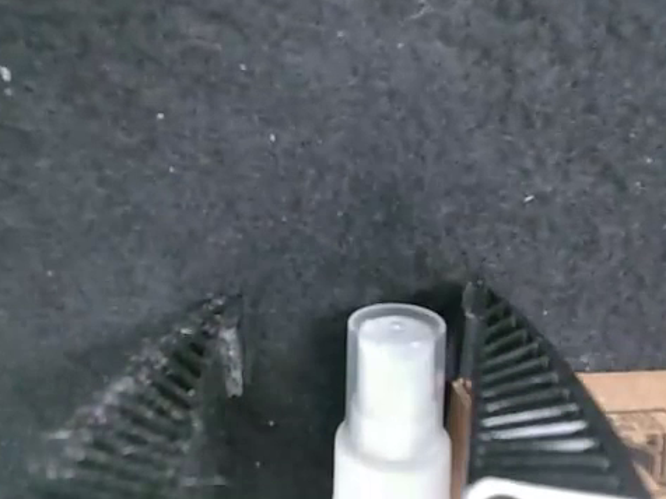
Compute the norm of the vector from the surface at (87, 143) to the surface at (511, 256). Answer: 8.3 cm
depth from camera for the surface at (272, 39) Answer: 10.5 cm
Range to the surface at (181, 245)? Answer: 11.4 cm
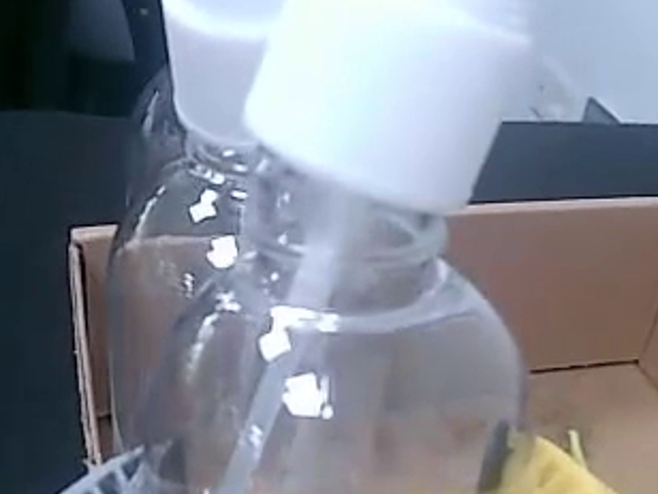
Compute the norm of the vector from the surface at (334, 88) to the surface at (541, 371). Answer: 22.0 cm
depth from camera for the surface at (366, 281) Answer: 9.1 cm
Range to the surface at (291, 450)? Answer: 9.3 cm
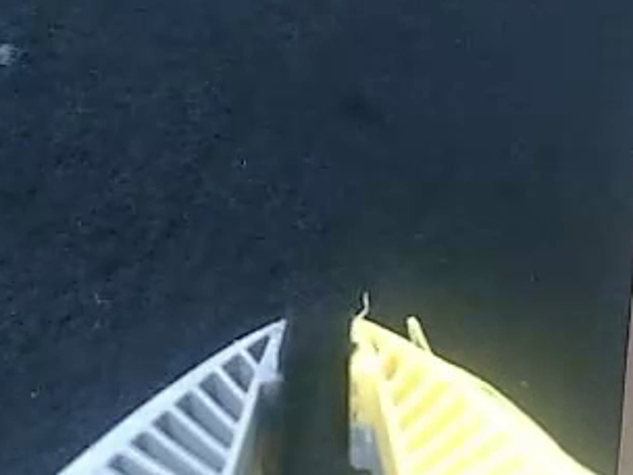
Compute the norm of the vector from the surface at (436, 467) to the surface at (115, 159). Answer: 18.3 cm
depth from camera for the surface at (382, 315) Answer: 24.6 cm
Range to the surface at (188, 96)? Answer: 28.7 cm
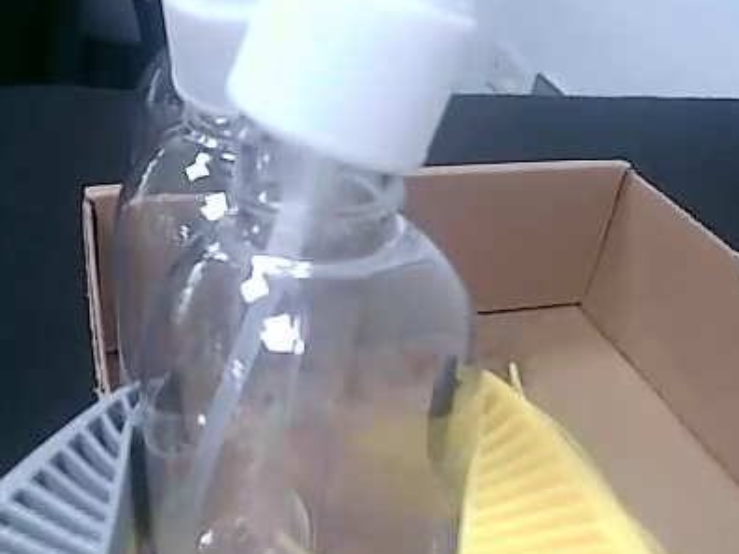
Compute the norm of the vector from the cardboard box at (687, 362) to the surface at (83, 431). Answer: 19.4 cm
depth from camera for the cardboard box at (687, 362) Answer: 25.3 cm
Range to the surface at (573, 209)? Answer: 27.1 cm
